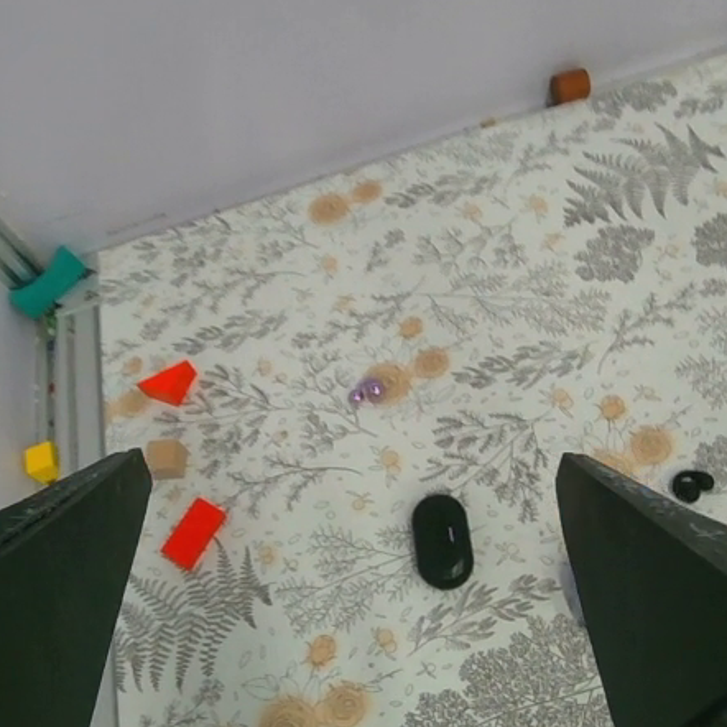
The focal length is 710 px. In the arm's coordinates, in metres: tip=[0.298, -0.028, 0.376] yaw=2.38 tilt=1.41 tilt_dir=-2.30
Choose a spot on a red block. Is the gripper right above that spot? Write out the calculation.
Red block: at (201, 522)
Spot straight below the gripper: (465, 690)
Gap right in the image ≈ -0.191 m
Gap up in the image ≈ 0.122 m
Image right, in the arm's axes = (cos(yaw), sin(yaw)) = (cos(2.38), sin(2.38)) = (-0.724, 0.690)
Image up, in the arm's axes = (-sin(yaw), cos(yaw)) = (-0.690, -0.724)
Move = gap right * image right + gap up * image up = -0.191 * (-0.724, 0.690) + 0.122 * (-0.690, -0.724) = (0.054, -0.220) m
New position = tip + move = (0.298, -0.028) + (0.054, -0.220) = (0.352, -0.248) m
Distance to move = sqrt(0.054^2 + (-0.220)^2) = 0.227 m
Lined up (within 0.02 m)? 0.227 >= 0.02, so no
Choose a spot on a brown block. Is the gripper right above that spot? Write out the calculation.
Brown block: at (166, 454)
Spot straight below the gripper: (465, 690)
Gap right in the image ≈ -0.220 m
Gap up in the image ≈ 0.173 m
Image right, in the arm's axes = (cos(yaw), sin(yaw)) = (cos(2.38), sin(2.38)) = (-0.724, 0.690)
Image up, in the arm's axes = (-sin(yaw), cos(yaw)) = (-0.690, -0.724)
Move = gap right * image right + gap up * image up = -0.220 * (-0.724, 0.690) + 0.173 * (-0.690, -0.724) = (0.040, -0.277) m
New position = tip + move = (0.298, -0.028) + (0.040, -0.277) = (0.338, -0.305) m
Distance to move = sqrt(0.040^2 + (-0.277)^2) = 0.280 m
Lined up (within 0.02 m)? 0.280 >= 0.02, so no
